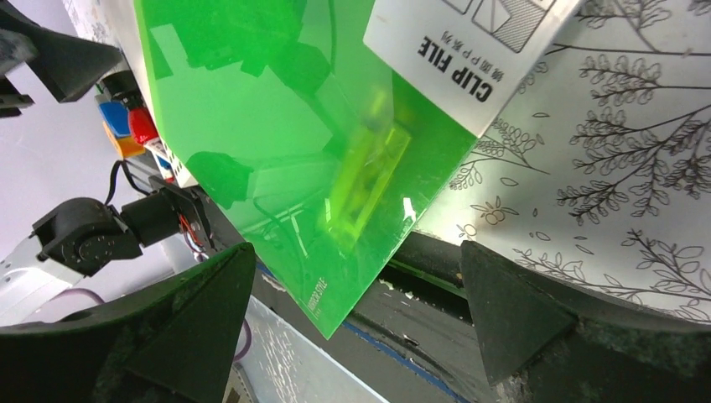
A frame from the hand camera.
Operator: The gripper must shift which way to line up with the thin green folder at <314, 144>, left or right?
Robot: left
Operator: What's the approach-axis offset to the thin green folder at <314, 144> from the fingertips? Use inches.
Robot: ~2.3in
